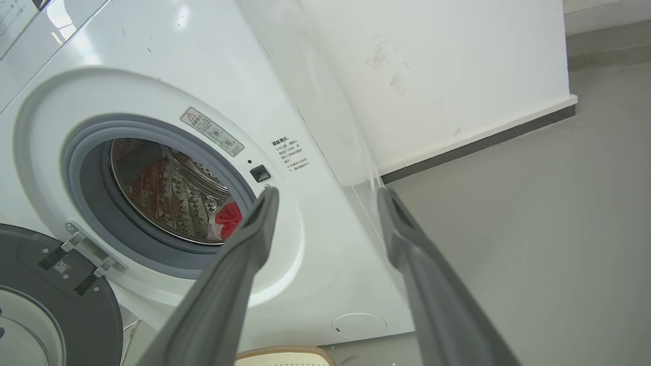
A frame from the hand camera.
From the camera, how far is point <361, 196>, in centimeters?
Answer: 44.5cm
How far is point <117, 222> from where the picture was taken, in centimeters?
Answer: 49.0cm
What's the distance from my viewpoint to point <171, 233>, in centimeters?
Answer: 58.5cm
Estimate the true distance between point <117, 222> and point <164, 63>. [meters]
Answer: 0.386m
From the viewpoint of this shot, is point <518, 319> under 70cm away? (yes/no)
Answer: yes
